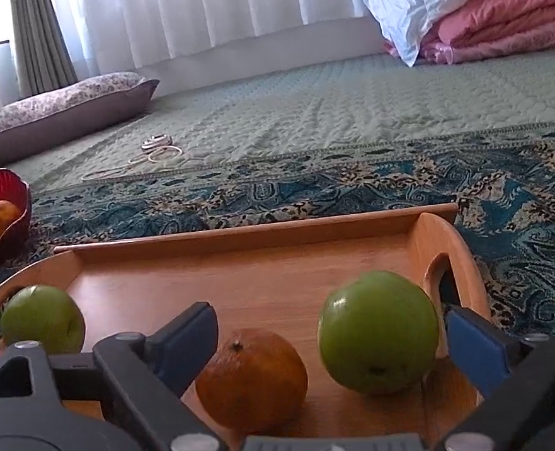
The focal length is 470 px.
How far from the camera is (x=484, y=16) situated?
1053 millimetres

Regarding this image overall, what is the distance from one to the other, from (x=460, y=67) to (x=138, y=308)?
3.429 feet

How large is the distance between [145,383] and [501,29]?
128.1cm

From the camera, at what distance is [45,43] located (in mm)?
1547

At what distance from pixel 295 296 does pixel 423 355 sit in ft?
0.423

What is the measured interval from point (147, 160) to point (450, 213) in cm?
59.2

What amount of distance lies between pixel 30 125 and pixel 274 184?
1.072 metres

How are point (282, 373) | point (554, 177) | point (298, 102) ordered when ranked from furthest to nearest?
1. point (298, 102)
2. point (554, 177)
3. point (282, 373)

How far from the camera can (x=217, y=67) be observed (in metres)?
1.665

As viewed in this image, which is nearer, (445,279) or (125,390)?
(125,390)

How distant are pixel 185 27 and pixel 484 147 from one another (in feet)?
4.603

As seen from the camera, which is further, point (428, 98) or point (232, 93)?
point (232, 93)

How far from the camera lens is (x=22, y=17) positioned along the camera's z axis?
1.466 meters

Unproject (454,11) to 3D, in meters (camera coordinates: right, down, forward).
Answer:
(0.470, -0.582, 1.118)

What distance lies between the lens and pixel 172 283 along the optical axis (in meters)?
0.362

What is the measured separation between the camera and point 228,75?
167.0 centimetres

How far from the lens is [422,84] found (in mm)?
964

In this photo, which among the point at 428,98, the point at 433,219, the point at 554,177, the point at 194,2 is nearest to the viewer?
the point at 433,219

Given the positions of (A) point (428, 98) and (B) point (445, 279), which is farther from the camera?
(A) point (428, 98)

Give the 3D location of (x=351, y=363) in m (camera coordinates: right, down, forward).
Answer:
(0.031, 0.060, 0.196)

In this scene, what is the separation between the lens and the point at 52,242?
51.6 cm

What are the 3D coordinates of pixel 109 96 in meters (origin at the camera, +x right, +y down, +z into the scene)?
(-0.511, -0.375, 1.309)

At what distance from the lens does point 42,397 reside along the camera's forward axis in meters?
0.071
